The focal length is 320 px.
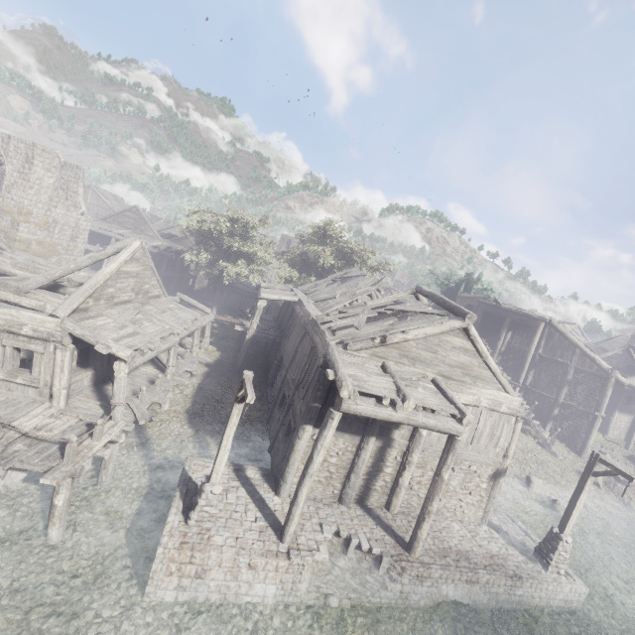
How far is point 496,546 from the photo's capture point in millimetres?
13164

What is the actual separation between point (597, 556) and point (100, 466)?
74.5 ft

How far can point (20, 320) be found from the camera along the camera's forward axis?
1076 cm

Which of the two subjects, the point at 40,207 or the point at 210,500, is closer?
the point at 210,500

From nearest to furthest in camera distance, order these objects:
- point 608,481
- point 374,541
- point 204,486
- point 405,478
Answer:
point 204,486 < point 374,541 < point 405,478 < point 608,481

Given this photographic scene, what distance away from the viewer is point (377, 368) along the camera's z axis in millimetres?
11695

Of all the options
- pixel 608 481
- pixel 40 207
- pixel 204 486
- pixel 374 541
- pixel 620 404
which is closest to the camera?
pixel 204 486

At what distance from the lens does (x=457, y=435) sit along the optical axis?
418 inches

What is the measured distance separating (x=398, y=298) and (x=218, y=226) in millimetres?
19481

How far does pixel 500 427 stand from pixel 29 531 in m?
17.1

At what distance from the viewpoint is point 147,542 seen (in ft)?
32.8

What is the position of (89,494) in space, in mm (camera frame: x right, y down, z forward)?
(-7861, 6114, 10961)

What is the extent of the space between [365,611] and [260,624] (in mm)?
3367

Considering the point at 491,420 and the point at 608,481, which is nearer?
the point at 491,420

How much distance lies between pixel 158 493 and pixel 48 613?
413 cm

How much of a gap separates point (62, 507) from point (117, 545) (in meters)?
2.01

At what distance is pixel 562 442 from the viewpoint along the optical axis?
24656 mm

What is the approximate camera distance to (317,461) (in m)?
9.59

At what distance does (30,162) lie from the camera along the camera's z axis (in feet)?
75.8

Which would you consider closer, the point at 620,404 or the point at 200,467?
the point at 200,467

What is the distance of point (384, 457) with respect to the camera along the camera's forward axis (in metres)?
12.8

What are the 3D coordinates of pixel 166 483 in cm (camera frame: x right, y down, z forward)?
(-583, 641, 1224)

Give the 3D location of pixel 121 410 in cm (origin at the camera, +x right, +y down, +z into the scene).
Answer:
(-705, 334, 1142)
